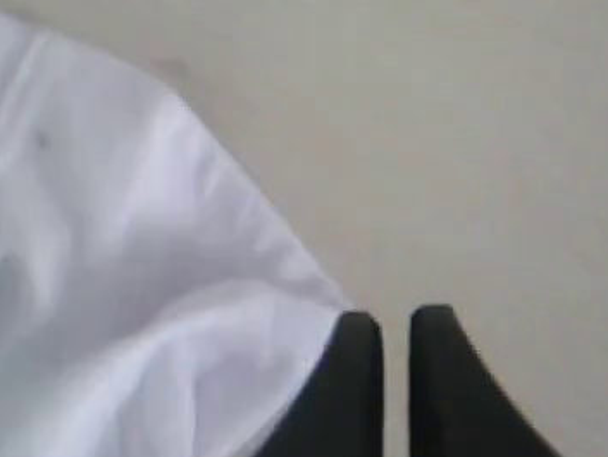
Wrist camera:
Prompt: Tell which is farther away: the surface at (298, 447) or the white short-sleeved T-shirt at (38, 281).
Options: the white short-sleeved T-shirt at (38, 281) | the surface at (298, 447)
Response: the white short-sleeved T-shirt at (38, 281)

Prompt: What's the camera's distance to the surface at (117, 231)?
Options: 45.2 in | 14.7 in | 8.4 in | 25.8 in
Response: 8.4 in

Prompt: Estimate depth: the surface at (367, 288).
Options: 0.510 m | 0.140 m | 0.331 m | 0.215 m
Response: 0.215 m

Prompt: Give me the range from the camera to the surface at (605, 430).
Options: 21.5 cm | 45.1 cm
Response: 21.5 cm

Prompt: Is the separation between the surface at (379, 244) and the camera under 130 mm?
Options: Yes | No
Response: No

